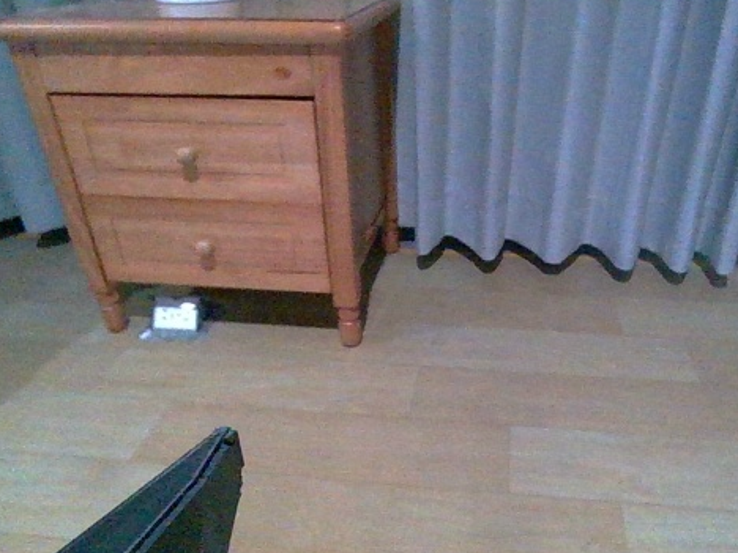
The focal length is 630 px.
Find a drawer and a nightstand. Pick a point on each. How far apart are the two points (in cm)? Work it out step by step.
Drawer: pixel (169, 147), depth ~ 86.6 cm
Nightstand: pixel (215, 134), depth ~ 85.0 cm
Gap in the image plane ~ 7.1 cm
Depth gap = 86.6 - 85.0 = 1.6 cm
Distance = sqrt(gap in the image plane**2 + depth gap**2) = sqrt(7.1**2 + 1.6**2) = 7.3 cm
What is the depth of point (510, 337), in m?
1.09
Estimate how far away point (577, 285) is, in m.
1.22
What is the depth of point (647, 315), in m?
1.14
